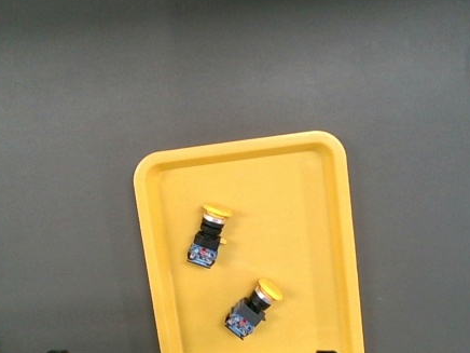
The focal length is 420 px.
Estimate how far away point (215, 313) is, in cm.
56.8
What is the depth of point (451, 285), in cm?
54.5
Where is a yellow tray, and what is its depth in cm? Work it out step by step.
Location: (287, 233)
Opposite edges: (150, 281), (355, 254)
Apparent size = √((355 − 150)² + (281 − 254)²) = 207 px
Physical size ≈ 26.1 cm
Distance from the camera = focal length × physical size / apparent size = 420 × 26.1 / 207 = 53.0 cm
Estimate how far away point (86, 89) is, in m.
0.542
